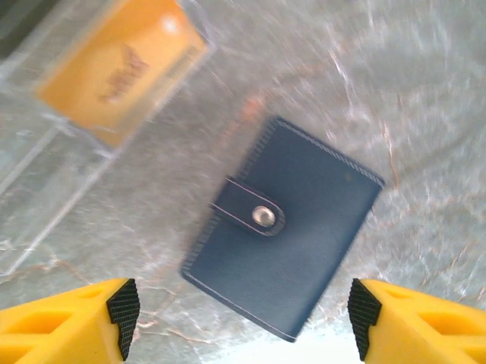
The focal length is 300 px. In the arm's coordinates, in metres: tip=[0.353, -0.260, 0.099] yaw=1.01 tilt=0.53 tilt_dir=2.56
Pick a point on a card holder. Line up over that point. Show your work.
Card holder: pixel (285, 258)
Spot straight below the gripper: (243, 256)
Gap right in the image: about 0.024 m
Gap up in the image: about -0.002 m
Image right, in the arm's axes = (cos(yaw), sin(yaw)) = (cos(1.01), sin(1.01)) = (0.532, 0.847)
Image up, in the arm's axes = (-sin(yaw), cos(yaw)) = (-0.847, 0.532)
Move = gap right * image right + gap up * image up = 0.024 * (0.532, 0.847) + (-0.002) * (-0.847, 0.532) = (0.014, 0.019) m
New position = tip + move = (0.353, -0.260) + (0.014, 0.019) = (0.367, -0.241) m
Distance to move = sqrt(0.014^2 + 0.019^2) = 0.024 m
Lined up before moving (within 0.02 m)? 0.024 >= 0.02, so no
